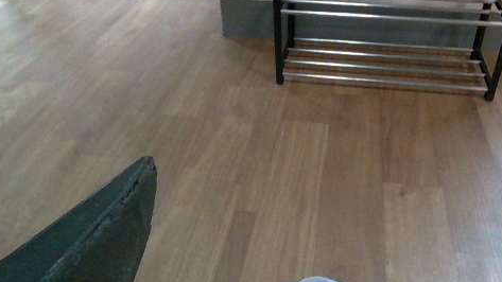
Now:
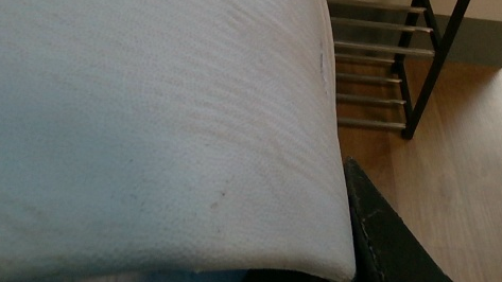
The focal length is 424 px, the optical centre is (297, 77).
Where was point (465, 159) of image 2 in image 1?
out of view
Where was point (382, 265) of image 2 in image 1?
on the gripper
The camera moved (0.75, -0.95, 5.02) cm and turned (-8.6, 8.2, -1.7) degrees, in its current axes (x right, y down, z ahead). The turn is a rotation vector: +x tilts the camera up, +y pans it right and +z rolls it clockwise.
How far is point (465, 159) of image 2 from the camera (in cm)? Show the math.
In image 1: out of view, so can't triangulate
Depth ≈ 72.3 cm
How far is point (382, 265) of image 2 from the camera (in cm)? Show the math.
In image 1: it moves with the camera, so can't triangulate
Depth ≈ 6.5 cm
